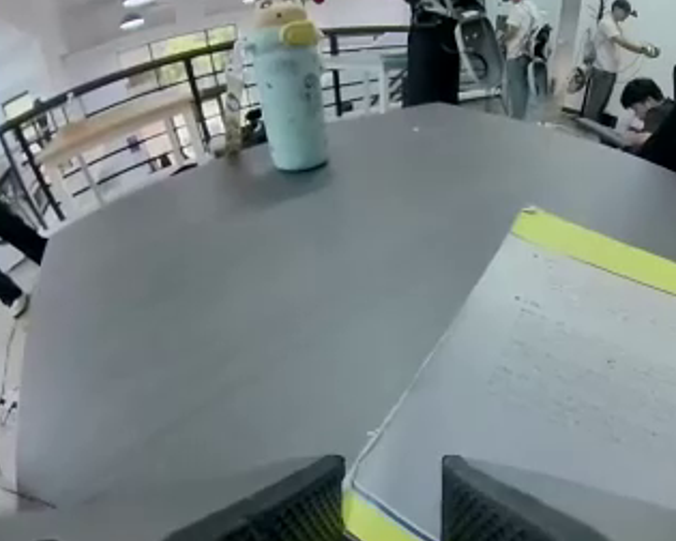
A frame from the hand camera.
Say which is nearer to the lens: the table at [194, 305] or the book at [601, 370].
book
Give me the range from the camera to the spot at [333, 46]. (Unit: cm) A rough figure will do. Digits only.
322
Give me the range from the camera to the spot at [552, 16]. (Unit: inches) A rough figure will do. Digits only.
141
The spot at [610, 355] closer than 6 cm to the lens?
no
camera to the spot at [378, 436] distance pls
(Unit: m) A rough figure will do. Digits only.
0.13
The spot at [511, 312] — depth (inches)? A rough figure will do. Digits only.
7
